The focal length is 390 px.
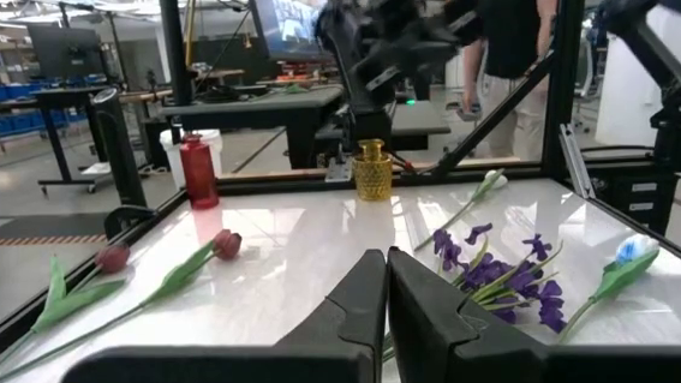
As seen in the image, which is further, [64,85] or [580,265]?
[64,85]

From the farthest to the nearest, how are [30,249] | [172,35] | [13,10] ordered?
1. [13,10]
2. [30,249]
3. [172,35]

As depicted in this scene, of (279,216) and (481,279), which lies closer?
(481,279)

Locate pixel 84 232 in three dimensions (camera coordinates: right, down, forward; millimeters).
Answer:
(-1880, 302, 2879)

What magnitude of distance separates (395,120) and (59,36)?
147.42 inches

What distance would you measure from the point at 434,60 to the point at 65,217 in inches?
142.22

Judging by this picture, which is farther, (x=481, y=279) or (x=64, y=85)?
(x=64, y=85)

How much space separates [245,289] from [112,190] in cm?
394.0

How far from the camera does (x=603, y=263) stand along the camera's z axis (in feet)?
1.449

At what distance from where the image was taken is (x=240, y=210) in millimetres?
694

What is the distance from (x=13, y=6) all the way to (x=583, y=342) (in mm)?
6063

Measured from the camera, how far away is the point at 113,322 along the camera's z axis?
0.409m

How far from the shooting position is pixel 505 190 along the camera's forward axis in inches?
27.26

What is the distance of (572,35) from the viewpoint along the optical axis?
654mm

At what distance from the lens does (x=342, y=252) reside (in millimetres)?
517

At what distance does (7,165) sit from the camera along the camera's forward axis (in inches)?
195.19

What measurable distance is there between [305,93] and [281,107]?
23.6 centimetres

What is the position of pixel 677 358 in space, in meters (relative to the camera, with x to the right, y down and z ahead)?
(0.030, 0.015, 0.033)

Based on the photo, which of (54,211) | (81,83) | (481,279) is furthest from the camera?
(81,83)

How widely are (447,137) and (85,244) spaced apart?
8.769 ft

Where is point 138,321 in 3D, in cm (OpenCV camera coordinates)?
(-21.2, 13.6, 40.8)

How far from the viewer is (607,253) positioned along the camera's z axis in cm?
46.1

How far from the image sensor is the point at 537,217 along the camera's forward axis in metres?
0.573
